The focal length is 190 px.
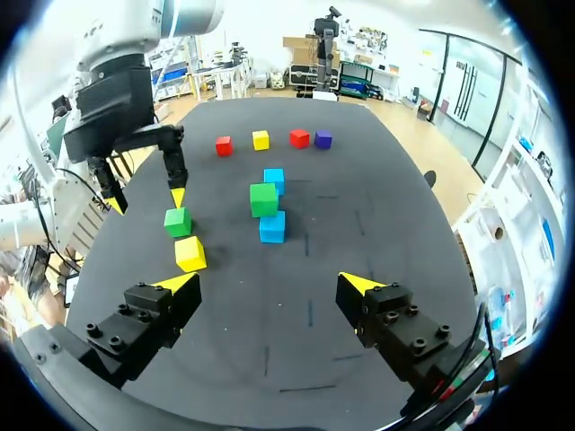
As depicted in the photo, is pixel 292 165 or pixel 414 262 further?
pixel 292 165

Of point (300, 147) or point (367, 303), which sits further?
point (300, 147)

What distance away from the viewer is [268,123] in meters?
0.48

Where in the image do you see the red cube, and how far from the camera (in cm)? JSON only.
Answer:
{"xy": [223, 144], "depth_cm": 35.7}

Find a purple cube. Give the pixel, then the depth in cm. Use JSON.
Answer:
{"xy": [323, 138], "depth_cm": 37.3}

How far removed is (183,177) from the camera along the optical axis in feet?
0.65

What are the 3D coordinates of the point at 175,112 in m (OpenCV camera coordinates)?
(-1.791, -1.740, 2.790)

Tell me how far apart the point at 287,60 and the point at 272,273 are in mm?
4420

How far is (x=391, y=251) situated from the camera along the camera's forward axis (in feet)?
0.75

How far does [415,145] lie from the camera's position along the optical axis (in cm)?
206.8

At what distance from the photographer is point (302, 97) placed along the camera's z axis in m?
2.73

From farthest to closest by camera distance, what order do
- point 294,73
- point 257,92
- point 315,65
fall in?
point 257,92 → point 294,73 → point 315,65

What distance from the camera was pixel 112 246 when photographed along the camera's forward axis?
0.755 ft

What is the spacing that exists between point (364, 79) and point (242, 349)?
15.993 ft

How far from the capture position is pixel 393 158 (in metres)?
0.38

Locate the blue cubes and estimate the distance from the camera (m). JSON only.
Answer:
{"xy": [272, 226], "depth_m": 0.225}

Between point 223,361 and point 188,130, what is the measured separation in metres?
0.55

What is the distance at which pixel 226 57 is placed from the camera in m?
1.75

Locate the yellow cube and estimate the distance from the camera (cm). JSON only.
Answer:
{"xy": [190, 253], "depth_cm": 19.9}

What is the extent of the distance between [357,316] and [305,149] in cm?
36.3

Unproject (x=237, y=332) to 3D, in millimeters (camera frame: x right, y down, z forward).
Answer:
(-39, 134, 170)

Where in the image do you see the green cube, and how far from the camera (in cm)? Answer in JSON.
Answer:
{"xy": [177, 221], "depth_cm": 23.1}
